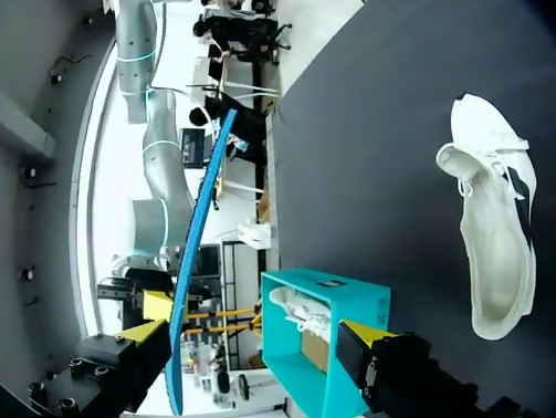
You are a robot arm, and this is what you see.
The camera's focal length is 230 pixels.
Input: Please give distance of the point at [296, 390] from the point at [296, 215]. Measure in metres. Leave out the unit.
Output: 0.535
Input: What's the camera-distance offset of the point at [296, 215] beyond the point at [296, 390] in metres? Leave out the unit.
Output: 0.320
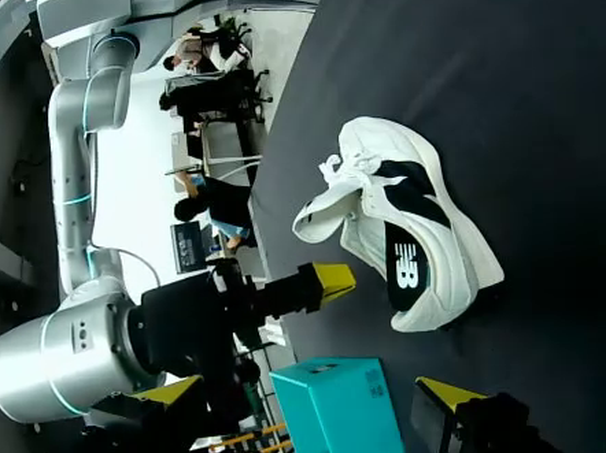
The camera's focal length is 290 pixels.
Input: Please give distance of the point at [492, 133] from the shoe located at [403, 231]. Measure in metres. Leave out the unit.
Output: 0.139
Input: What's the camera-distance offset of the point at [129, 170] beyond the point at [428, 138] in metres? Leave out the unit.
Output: 3.045
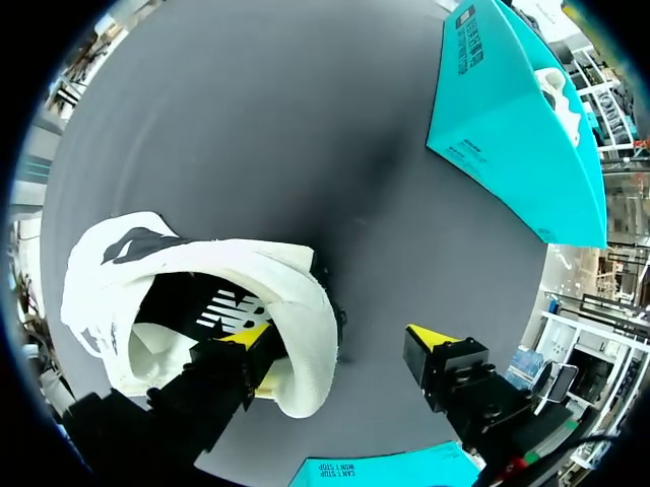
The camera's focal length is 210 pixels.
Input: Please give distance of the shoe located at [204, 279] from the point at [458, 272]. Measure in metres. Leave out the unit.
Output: 0.237
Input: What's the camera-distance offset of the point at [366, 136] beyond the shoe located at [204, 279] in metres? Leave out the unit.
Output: 0.054
